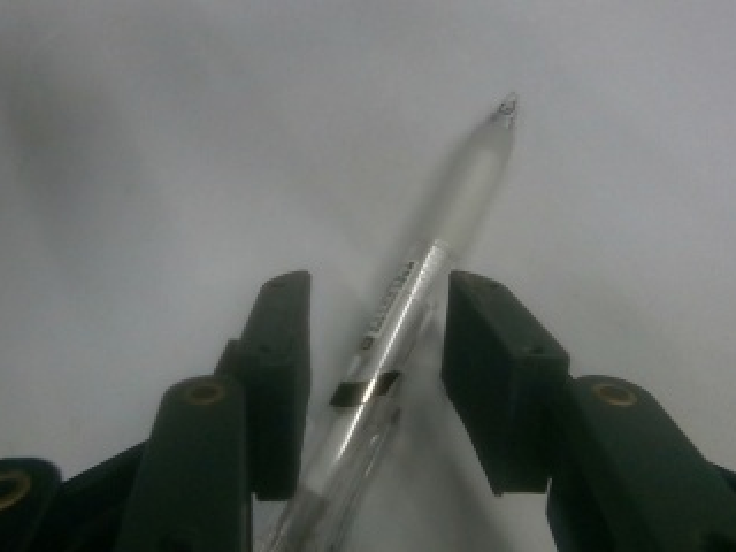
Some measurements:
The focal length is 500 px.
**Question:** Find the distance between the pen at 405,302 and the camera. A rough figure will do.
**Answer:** 118 mm

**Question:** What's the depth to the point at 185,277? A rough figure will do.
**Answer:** 119 mm

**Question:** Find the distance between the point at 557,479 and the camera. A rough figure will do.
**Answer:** 69 mm

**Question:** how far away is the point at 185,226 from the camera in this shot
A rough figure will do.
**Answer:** 125 mm

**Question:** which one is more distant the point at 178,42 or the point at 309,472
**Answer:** The point at 178,42

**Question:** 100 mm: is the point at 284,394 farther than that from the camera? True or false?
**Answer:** False

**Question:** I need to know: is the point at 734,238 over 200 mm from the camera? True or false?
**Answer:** False

